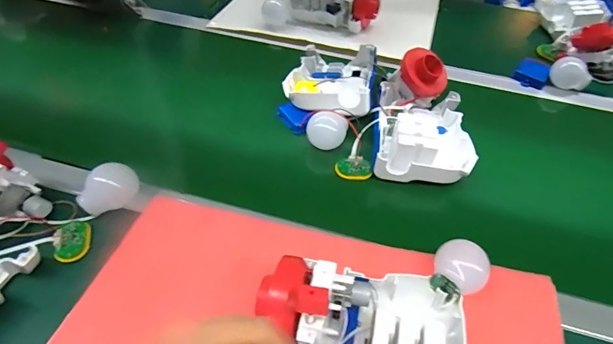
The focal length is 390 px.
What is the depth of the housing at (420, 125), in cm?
60.9
